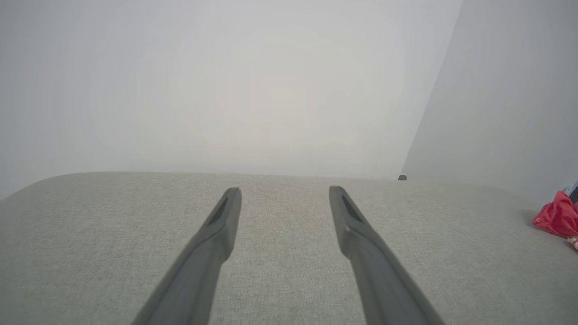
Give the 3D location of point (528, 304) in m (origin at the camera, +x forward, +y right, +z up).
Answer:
(0.229, 0.269, -0.163)

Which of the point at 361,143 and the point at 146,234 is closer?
the point at 146,234

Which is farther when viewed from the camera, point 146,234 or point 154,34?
point 154,34

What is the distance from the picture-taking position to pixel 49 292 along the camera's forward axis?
0.629 feet

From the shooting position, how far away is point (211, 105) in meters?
0.543

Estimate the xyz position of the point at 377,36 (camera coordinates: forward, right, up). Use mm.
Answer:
(535, 219, 295)

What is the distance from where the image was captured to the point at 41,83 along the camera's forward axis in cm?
45.7

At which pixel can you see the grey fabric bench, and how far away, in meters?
(90, 226), 0.273 meters

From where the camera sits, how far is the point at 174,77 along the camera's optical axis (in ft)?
1.646

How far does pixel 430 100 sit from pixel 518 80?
0.254m

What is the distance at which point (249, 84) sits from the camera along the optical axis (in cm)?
53.6

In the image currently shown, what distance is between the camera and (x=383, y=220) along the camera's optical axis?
0.330 m

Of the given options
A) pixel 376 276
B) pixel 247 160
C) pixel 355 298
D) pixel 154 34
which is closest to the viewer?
pixel 376 276

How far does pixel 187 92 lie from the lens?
52.0 cm

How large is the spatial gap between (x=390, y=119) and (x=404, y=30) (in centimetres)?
22.8

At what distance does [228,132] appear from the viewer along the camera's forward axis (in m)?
0.579

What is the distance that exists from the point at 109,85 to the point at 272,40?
0.377 m

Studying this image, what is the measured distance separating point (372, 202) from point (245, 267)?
23.7 centimetres
